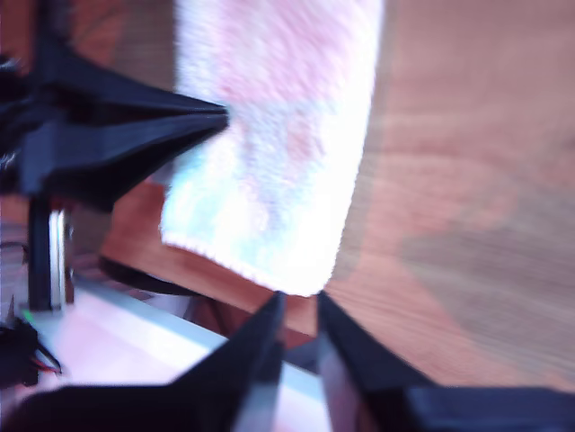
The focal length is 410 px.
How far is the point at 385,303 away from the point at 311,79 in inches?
4.13

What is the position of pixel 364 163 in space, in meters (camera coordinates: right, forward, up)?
(0.031, 0.178, 0.024)

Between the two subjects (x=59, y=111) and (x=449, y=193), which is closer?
(x=449, y=193)

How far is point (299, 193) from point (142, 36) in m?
0.171

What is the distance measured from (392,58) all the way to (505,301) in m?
0.104

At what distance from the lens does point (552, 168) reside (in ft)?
0.443

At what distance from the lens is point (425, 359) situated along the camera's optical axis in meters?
0.167

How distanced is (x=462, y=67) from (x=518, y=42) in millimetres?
19

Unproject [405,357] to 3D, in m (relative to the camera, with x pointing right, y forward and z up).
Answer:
(0.047, 0.172, -0.059)

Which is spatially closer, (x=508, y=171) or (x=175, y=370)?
(x=508, y=171)

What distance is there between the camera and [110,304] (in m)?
0.319

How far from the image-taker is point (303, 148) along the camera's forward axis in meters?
0.190

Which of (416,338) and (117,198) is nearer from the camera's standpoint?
(416,338)

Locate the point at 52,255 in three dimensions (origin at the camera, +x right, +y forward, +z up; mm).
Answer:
(-115, 195, -18)

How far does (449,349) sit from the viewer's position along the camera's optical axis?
16.0 centimetres

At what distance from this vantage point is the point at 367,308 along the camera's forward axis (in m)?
0.182

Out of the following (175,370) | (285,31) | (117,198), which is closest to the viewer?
(285,31)

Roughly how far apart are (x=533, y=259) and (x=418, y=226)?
0.041 meters

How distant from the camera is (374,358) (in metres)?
0.088

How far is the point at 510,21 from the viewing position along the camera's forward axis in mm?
141

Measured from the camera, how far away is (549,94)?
0.135 m

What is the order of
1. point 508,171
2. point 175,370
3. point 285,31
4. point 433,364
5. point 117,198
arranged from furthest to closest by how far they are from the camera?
point 175,370
point 117,198
point 285,31
point 433,364
point 508,171

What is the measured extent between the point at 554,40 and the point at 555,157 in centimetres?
3.8
